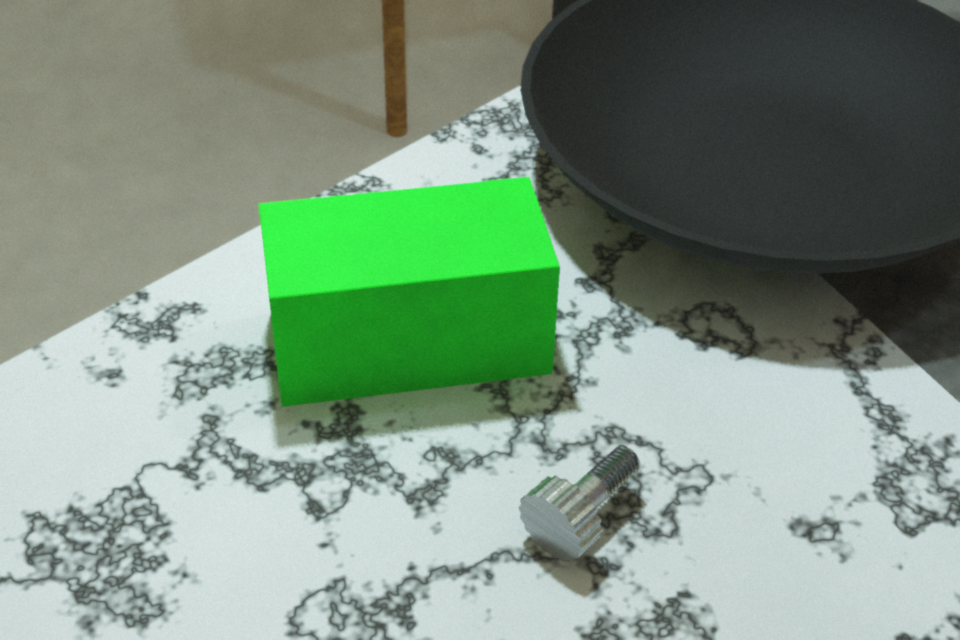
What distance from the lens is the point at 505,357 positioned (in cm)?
37.0

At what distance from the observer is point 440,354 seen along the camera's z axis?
36.5 cm

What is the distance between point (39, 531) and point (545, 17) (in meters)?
1.841

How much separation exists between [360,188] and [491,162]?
0.043 m

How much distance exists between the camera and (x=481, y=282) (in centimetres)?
35.0

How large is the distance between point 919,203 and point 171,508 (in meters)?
0.237

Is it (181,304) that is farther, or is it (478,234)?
(181,304)

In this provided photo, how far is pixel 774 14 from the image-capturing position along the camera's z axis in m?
0.478

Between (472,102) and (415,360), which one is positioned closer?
(415,360)

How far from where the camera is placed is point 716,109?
18.21 inches

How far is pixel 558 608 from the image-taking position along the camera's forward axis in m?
0.323

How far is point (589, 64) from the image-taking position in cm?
45.7

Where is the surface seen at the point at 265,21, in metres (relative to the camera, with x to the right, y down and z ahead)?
(-0.317, -0.441, 2.076)

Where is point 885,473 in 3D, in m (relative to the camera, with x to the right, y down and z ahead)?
(0.102, 0.039, 0.354)

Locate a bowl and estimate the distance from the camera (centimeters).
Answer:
(758, 125), 45.6 centimeters

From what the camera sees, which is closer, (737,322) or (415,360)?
(415,360)

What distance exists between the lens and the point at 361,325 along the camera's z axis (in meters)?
0.353
